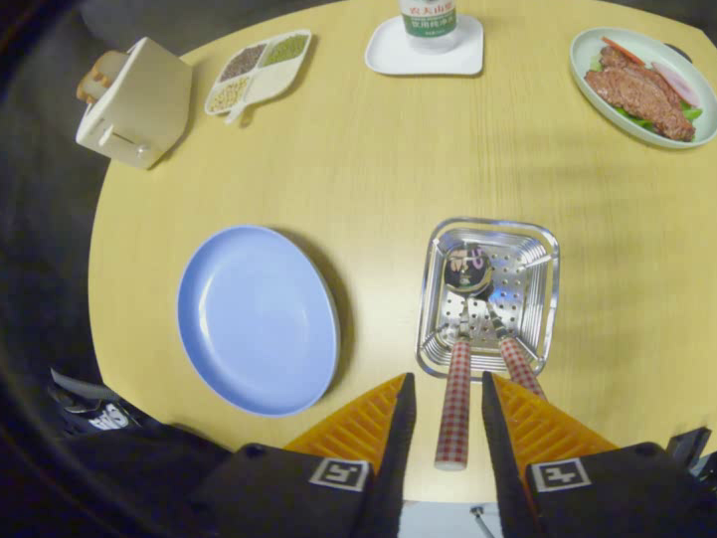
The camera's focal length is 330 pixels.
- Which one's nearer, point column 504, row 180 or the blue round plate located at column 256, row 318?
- Point column 504, row 180 is closer.
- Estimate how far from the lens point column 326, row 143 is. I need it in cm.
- Around 33.1cm.
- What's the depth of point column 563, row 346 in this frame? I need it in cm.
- 23.3cm, roughly.
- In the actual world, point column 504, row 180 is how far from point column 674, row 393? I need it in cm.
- approx 30.9cm
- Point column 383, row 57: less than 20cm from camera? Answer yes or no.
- no
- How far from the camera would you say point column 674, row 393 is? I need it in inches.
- Its depth is about 7.2in.
